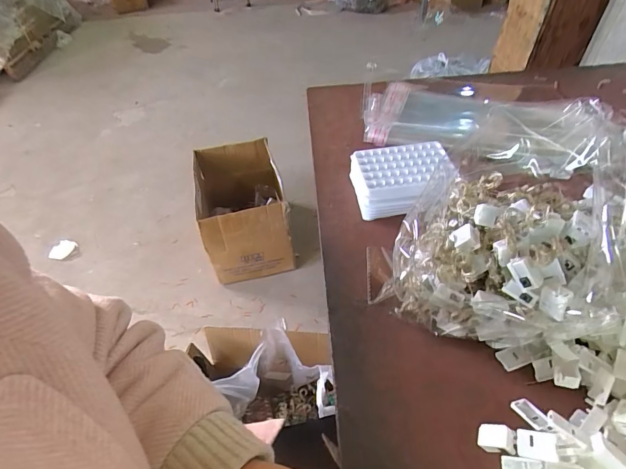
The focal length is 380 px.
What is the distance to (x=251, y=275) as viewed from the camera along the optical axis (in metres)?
1.29

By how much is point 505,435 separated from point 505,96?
62.6 centimetres

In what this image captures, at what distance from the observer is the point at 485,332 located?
33.8 cm

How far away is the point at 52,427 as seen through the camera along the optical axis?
190mm

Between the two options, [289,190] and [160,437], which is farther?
[289,190]

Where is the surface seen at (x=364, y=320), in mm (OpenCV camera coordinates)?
(54, 91, 395)

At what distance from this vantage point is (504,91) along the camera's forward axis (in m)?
0.71

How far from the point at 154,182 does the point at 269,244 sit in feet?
2.58

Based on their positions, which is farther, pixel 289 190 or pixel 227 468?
pixel 289 190

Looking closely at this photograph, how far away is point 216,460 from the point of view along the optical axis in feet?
0.83

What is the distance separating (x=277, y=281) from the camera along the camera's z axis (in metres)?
1.32

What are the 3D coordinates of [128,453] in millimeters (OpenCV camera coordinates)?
(-105, 125, 214)

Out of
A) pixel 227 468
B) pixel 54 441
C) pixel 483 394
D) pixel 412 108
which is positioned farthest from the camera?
pixel 412 108

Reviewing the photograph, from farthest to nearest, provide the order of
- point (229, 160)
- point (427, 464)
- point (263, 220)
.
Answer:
point (229, 160), point (263, 220), point (427, 464)

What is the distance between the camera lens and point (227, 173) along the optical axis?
1451 millimetres

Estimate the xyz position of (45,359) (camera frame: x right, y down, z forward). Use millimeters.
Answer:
(-144, 67, 202)

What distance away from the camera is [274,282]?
132.4 cm

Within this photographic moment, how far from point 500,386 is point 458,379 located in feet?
0.12

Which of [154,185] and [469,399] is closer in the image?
[469,399]

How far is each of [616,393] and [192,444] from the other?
0.35 metres

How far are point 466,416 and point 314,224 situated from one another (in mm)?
1182

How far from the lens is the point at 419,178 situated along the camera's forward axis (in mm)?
487

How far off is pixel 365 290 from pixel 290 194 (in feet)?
4.11
